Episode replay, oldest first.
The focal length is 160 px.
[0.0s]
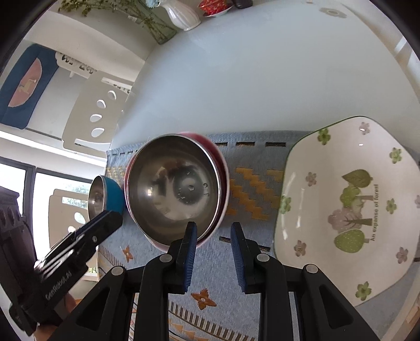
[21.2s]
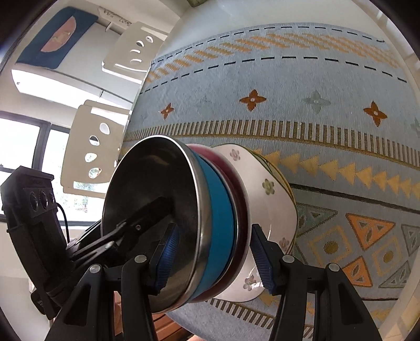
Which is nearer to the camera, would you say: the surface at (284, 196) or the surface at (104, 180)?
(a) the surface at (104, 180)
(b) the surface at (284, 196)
(b) the surface at (284, 196)
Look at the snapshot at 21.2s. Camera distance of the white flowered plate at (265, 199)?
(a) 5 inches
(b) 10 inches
(a) 5 inches
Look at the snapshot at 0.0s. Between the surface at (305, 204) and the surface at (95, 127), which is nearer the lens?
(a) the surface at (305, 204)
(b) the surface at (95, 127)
(a) the surface at (305, 204)
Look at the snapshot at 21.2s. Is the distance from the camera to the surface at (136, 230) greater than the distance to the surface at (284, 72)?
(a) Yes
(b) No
(b) No
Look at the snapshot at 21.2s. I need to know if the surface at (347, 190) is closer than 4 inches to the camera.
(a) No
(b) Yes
(a) No
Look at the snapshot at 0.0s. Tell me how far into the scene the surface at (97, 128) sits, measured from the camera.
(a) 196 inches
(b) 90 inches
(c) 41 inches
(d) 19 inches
(d) 19 inches
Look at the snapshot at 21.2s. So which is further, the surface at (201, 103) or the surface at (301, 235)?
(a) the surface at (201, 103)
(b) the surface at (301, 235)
(a) the surface at (201, 103)
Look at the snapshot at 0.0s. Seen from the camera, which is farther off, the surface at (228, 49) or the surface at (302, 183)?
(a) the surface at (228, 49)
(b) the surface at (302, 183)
(a) the surface at (228, 49)
